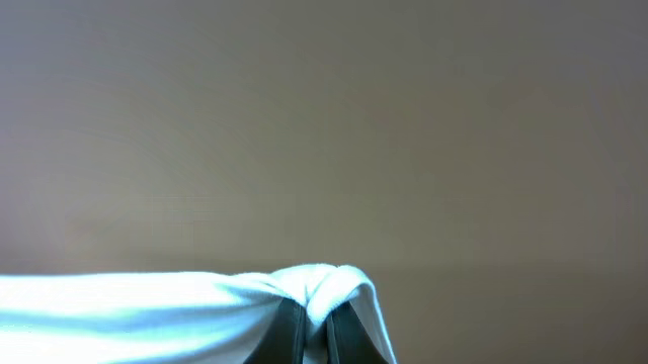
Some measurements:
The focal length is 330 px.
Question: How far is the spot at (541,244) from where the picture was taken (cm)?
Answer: 26.8cm

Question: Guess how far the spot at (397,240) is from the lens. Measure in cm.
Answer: 30.5cm

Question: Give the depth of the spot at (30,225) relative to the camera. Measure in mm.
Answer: 410mm

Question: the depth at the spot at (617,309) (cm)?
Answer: 29.0cm

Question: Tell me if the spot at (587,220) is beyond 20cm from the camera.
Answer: yes

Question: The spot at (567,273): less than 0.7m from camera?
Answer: yes

